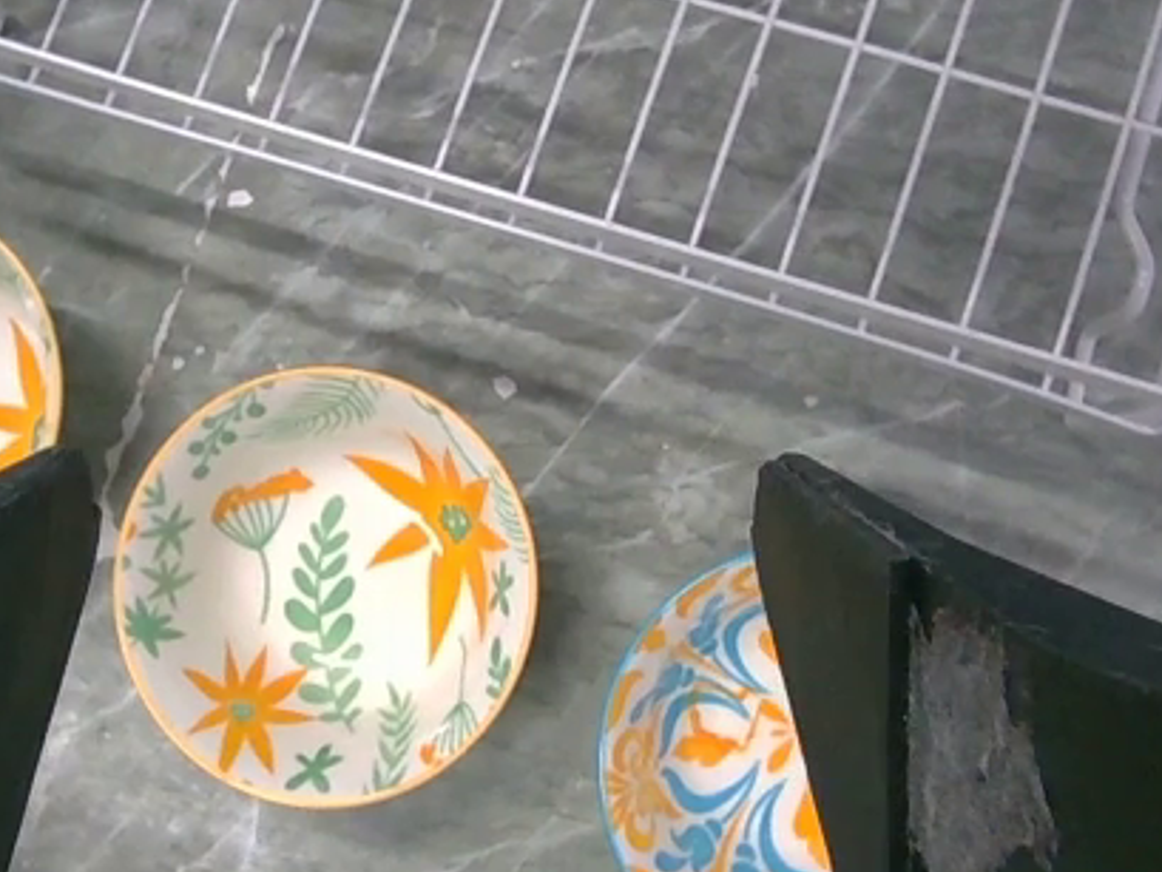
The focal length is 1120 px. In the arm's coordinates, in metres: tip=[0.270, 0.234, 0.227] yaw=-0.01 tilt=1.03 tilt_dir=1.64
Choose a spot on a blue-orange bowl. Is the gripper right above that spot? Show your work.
Blue-orange bowl: pixel (728, 788)
Where the gripper would land: (545, 486)
Gap right in the image ≈ 0.055 m
Gap up in the image ≈ -0.091 m
Image right, in the arm's axes = (cos(yaw), sin(yaw)) = (cos(-0.01), sin(-0.01)) = (1.000, -0.010)
Image up, in the arm's axes = (-sin(yaw), cos(yaw)) = (0.010, 1.000)
Move = gap right * image right + gap up * image up = 0.055 * (1.000, -0.010) + (-0.091) * (0.010, 1.000) = (0.054, -0.092) m
New position = tip + move = (0.270, 0.234) + (0.054, -0.092) = (0.324, 0.142) m
Length of the move = sqrt(0.054^2 + (-0.092)^2) = 0.107 m
Lined up (within 0.02 m)? 0.107 >= 0.02, so no
